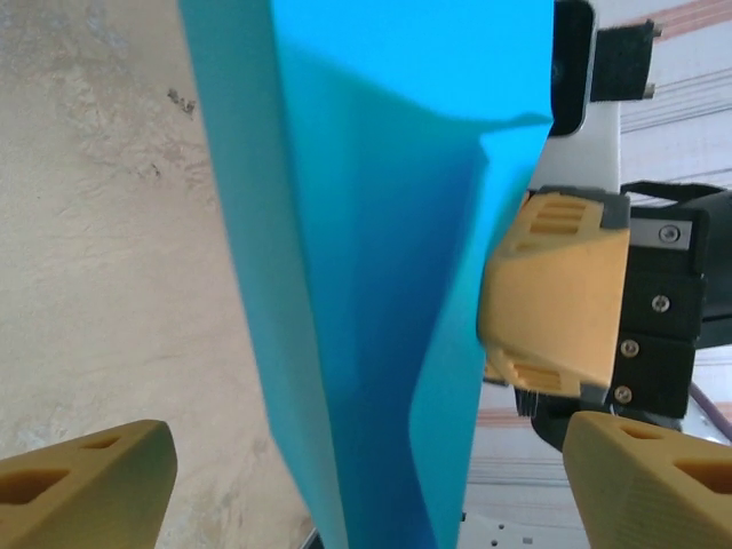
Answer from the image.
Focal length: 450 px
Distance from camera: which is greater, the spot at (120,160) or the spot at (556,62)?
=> spot at (120,160)
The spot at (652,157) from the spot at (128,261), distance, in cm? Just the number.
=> 61.6
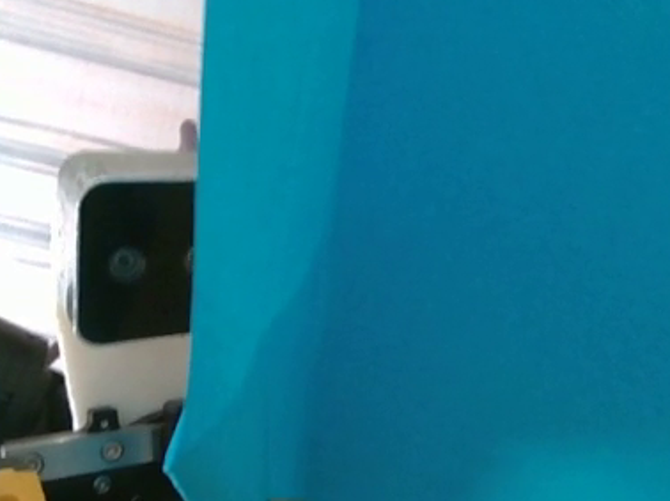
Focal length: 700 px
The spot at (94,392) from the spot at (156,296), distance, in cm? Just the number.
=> 3.0
